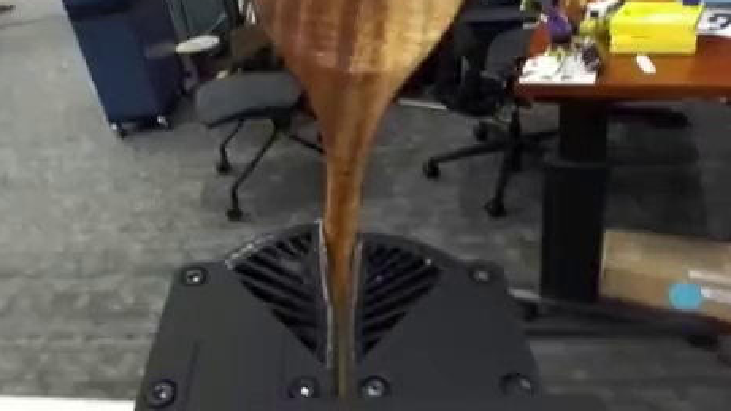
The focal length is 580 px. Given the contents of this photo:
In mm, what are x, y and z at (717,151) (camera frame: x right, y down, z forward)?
(1428, -222, 2434)

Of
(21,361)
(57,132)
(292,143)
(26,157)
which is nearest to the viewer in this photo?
(21,361)

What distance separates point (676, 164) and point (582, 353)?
1.126 meters

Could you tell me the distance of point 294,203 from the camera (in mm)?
2460

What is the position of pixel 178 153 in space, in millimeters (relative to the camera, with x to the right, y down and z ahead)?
(-994, -278, 3022)

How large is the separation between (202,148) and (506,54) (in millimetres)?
1754

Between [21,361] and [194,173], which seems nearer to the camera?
[21,361]

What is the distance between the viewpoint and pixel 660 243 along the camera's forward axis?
1.794 meters

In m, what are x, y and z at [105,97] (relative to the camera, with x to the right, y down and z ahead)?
(-1.505, -0.625, 3.257)

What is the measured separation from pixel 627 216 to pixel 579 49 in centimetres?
105.1

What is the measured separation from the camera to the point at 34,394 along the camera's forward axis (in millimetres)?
1726

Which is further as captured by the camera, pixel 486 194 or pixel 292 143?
pixel 292 143

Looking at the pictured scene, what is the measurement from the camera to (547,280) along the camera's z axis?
165.1 centimetres

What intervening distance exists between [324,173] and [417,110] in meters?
0.773

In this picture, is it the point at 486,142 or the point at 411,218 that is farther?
the point at 486,142

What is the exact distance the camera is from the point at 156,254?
2.258 m

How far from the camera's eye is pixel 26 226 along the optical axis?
2.572 meters

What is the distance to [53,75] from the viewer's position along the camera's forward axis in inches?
178.11

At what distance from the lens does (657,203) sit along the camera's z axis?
217.7cm

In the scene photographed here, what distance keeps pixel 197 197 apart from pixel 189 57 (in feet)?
4.883

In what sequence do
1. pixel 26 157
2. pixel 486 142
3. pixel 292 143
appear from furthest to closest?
1. pixel 26 157
2. pixel 292 143
3. pixel 486 142

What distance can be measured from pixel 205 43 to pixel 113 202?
1.412 metres

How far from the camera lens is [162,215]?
2514mm
